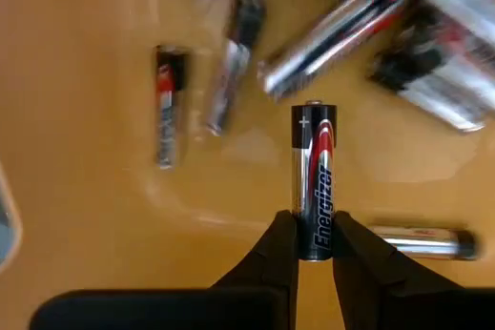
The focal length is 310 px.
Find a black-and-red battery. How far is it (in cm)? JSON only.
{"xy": [171, 55], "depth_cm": 10.4}
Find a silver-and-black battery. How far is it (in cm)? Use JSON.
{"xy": [422, 242], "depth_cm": 13.5}
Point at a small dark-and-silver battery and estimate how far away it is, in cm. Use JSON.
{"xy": [315, 114], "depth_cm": 9.1}
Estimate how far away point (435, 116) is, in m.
0.12
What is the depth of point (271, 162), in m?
0.13
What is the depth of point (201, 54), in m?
0.10
